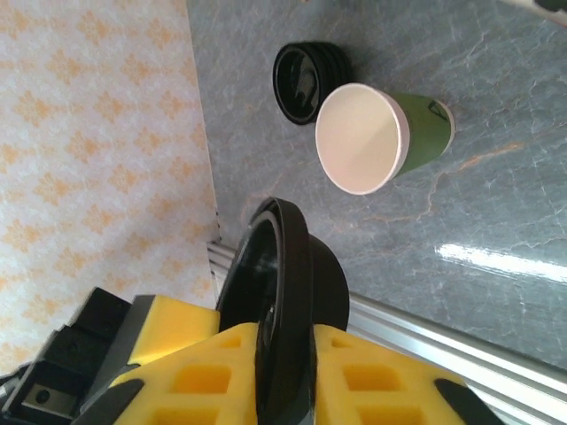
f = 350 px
Of the point at (260,119) and the point at (395,189), the more remote from the camera is the point at (260,119).
In camera coordinates, the metal rail located at (426,328) has a depth of 15.5 inches.
The point at (510,190) is at a depth of 11.7 inches.
Measured point to point, the point at (516,141) and the metal rail located at (426,328) are 8.8 inches apart.
Measured in 3D, the distance from the point at (252,121) to the point at (37,320) is 21.1 inches.
The z-distance from the camera to the point at (516,141) is 11.3 inches.
Between the point at (252,121) and the point at (160,216), the nearer to the camera turns out to be the point at (252,121).
